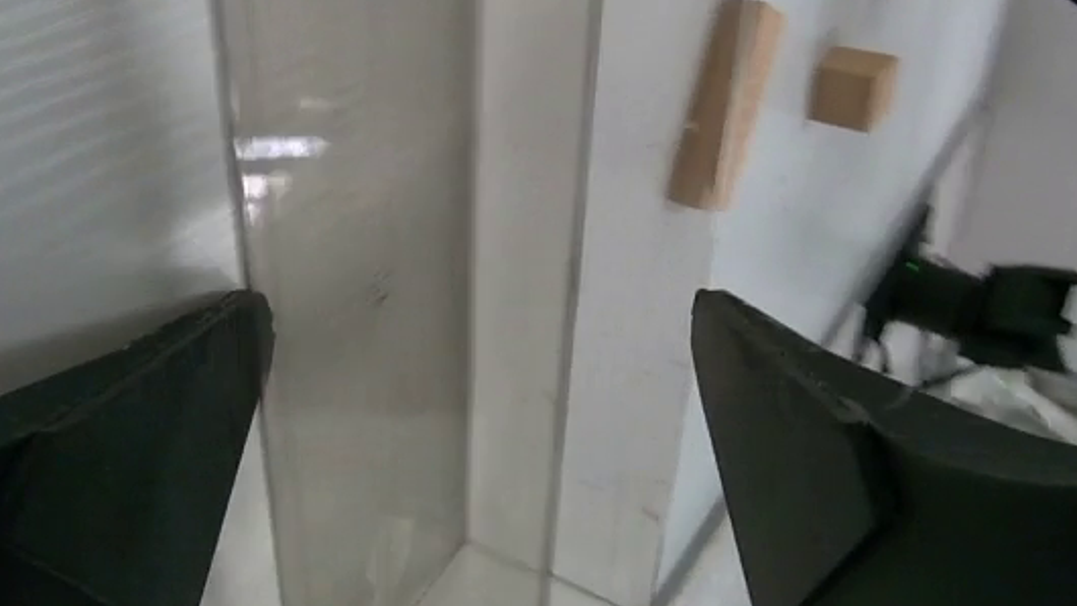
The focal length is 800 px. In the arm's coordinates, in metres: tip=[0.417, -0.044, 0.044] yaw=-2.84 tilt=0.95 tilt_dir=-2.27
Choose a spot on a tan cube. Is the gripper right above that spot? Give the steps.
Tan cube: at (854, 82)
Going straight down, the gripper lands at: (354, 254)
Gap right in the picture ≈ 0.293 m
Gap up in the picture ≈ -0.021 m, ignoring height (the point only appears above the landing spot because of the viewpoint)
Picture right, in the arm's axes = (cos(yaw), sin(yaw)) = (cos(-2.84), sin(-2.84)) = (-0.955, -0.297)
Picture up, in the arm's axes = (-sin(yaw), cos(yaw)) = (0.297, -0.955)
Move = gap right · picture right + gap up · picture up = 0.293 · (-0.955, -0.297) + (-0.021) · (0.297, -0.955) = (-0.286, -0.067) m
Goal = tip + move = (0.417, -0.044) + (-0.286, -0.067) = (0.131, -0.111) m
Length of the move = √((-0.286)² + (-0.067)²) = 0.294 m
Lined up (within 0.02 m)? 0.294 ≥ 0.02, so no
